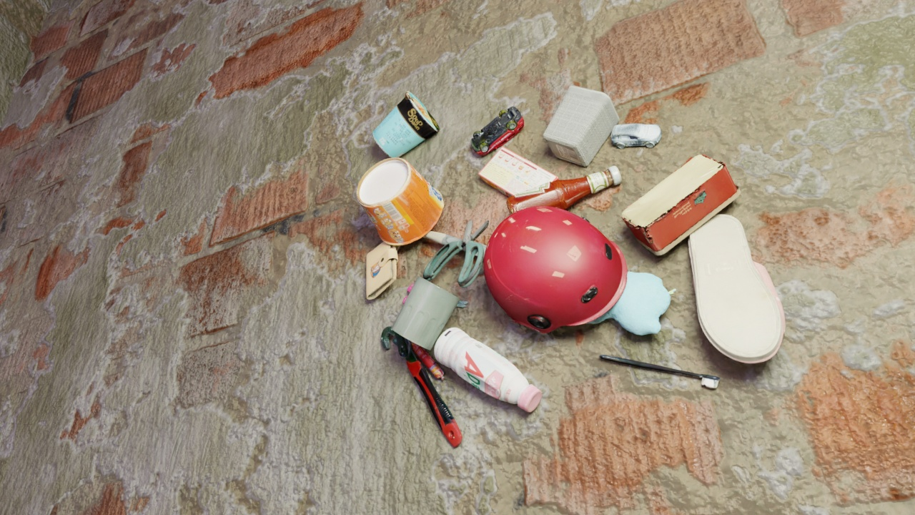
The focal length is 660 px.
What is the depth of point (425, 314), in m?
1.104
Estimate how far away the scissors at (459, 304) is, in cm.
123.1
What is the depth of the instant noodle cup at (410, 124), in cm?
142.7
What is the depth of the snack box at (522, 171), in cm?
126.8
